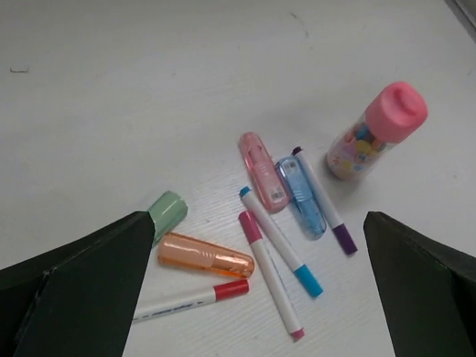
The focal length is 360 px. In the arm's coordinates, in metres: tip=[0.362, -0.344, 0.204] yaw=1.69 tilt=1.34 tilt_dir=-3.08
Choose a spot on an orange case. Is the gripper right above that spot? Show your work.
Orange case: at (205, 255)
Spot straight below the gripper: (215, 285)
Gap right in the picture ≈ -0.011 m
Gap up in the picture ≈ 0.024 m
Picture right, in the arm's axes = (cos(yaw), sin(yaw)) = (cos(1.69), sin(1.69)) = (-0.119, 0.993)
Picture up, in the arm's axes = (-sin(yaw), cos(yaw)) = (-0.993, -0.119)
Move = gap right * picture right + gap up * picture up = -0.011 * (-0.119, 0.993) + 0.024 * (-0.993, -0.119) = (-0.023, -0.014) m
Goal = tip + move = (0.362, -0.344) + (-0.023, -0.014) = (0.339, -0.358) m
Distance to move = sqrt((-0.023)^2 + (-0.014)^2) = 0.027 m
Lined up (within 0.02 m)? 0.027 >= 0.02, so no
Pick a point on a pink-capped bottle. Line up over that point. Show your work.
Pink-capped bottle: at (379, 134)
Spot straight below the gripper: (215, 285)
Gap right in the picture ≈ 0.118 m
Gap up in the picture ≈ 0.110 m
Picture right, in the arm's axes = (cos(yaw), sin(yaw)) = (cos(1.69), sin(1.69)) = (-0.119, 0.993)
Picture up, in the arm's axes = (-sin(yaw), cos(yaw)) = (-0.993, -0.119)
Move = gap right * picture right + gap up * picture up = 0.118 * (-0.119, 0.993) + 0.110 * (-0.993, -0.119) = (-0.123, 0.104) m
Goal = tip + move = (0.362, -0.344) + (-0.123, 0.104) = (0.239, -0.240) m
Distance to move = sqrt((-0.123)^2 + 0.104^2) = 0.161 m
Lined up already (within 0.02 m)? 0.161 >= 0.02, so no
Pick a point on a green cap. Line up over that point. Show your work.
Green cap: at (167, 214)
Spot straight below the gripper: (215, 285)
Gap right in the picture ≈ -0.047 m
Gap up in the picture ≈ 0.059 m
Picture right, in the arm's axes = (cos(yaw), sin(yaw)) = (cos(1.69), sin(1.69)) = (-0.119, 0.993)
Picture up, in the arm's axes = (-sin(yaw), cos(yaw)) = (-0.993, -0.119)
Move = gap right * picture right + gap up * picture up = -0.047 * (-0.119, 0.993) + 0.059 * (-0.993, -0.119) = (-0.053, -0.054) m
Goal = tip + move = (0.362, -0.344) + (-0.053, -0.054) = (0.309, -0.398) m
Distance to move = sqrt((-0.053)^2 + (-0.054)^2) = 0.076 m
Lined up already (within 0.02 m)? 0.076 >= 0.02, so no
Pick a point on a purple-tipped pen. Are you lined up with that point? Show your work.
Purple-tipped pen: at (329, 208)
Spot straight below the gripper: (215, 285)
Gap right in the picture ≈ 0.108 m
Gap up in the picture ≈ 0.078 m
Picture right, in the arm's axes = (cos(yaw), sin(yaw)) = (cos(1.69), sin(1.69)) = (-0.119, 0.993)
Picture up, in the arm's axes = (-sin(yaw), cos(yaw)) = (-0.993, -0.119)
Move = gap right * picture right + gap up * picture up = 0.108 * (-0.119, 0.993) + 0.078 * (-0.993, -0.119) = (-0.090, 0.098) m
Goal = tip + move = (0.362, -0.344) + (-0.090, 0.098) = (0.272, -0.246) m
Distance to move = sqrt((-0.090)^2 + 0.098^2) = 0.133 m
Lined up (within 0.02 m)? 0.133 >= 0.02, so no
